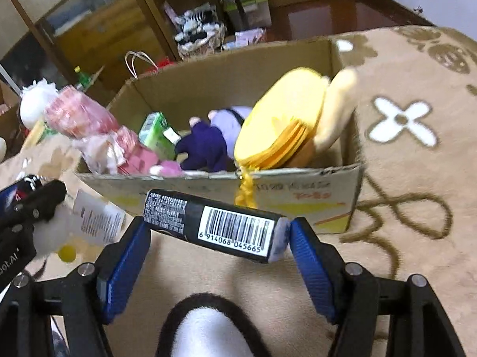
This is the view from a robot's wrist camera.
Input: Splitting the image with a vertical line between the green pack located at (153, 132) and the yellow plush pouch, is the yellow plush pouch in the right or left part?
Output: right
Input: If a background remover erased everything farther away than the nearer of the purple doll and the yellow plush pouch, would the purple doll be erased?
Output: yes
Input: If a scanner moves across this frame left to right, which of the green pack located at (153, 132) or the yellow plush pouch gets scanned earlier?
Output: the green pack
